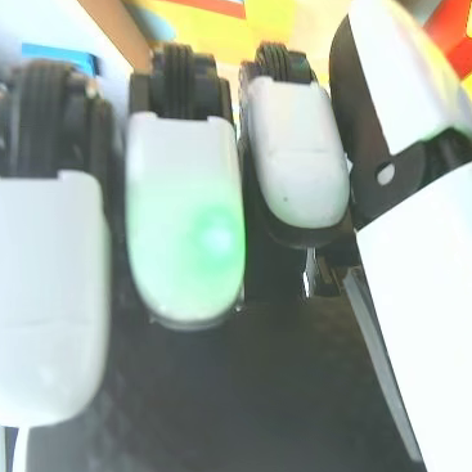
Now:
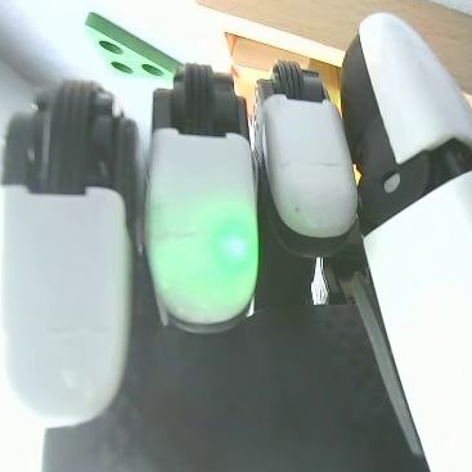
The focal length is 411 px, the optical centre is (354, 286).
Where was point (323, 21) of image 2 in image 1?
out of view
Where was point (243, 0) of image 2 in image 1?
out of view
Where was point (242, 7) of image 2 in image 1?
out of view
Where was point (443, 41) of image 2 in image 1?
out of view
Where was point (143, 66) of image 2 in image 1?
out of view
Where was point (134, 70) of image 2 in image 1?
out of view
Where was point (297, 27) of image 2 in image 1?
out of view
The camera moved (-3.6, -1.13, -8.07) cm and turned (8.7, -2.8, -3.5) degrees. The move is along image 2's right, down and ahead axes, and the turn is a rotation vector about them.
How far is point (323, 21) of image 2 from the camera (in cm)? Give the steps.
In image 1: out of view, so can't triangulate
Estimated depth ≈ 13.7 cm
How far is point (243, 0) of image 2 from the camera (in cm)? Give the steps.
In image 1: out of view, so can't triangulate
Estimated depth ≈ 13.3 cm
